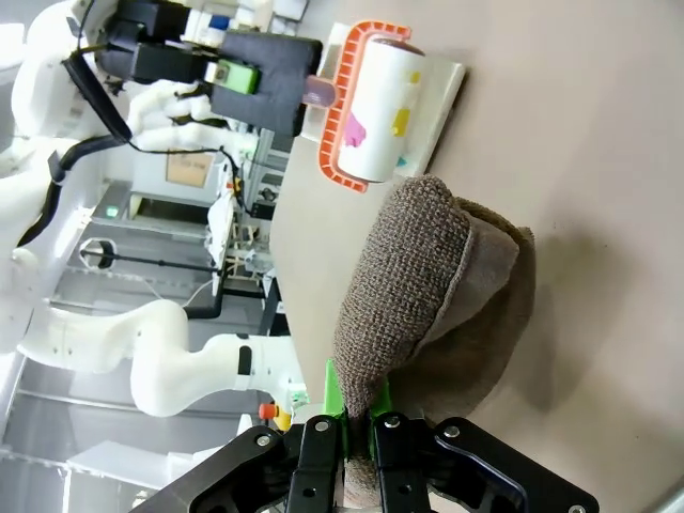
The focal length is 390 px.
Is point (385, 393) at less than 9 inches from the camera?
yep
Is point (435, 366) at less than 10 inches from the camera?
yep
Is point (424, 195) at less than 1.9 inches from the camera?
nope
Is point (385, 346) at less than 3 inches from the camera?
nope
